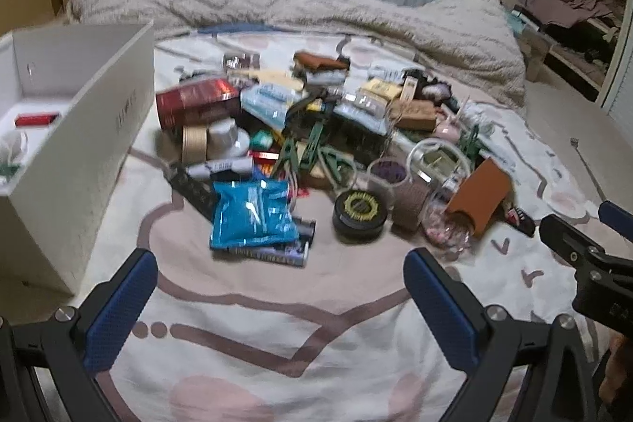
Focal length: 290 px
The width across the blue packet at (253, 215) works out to 6.1 centimetres.
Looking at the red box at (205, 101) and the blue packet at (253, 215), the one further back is the red box.
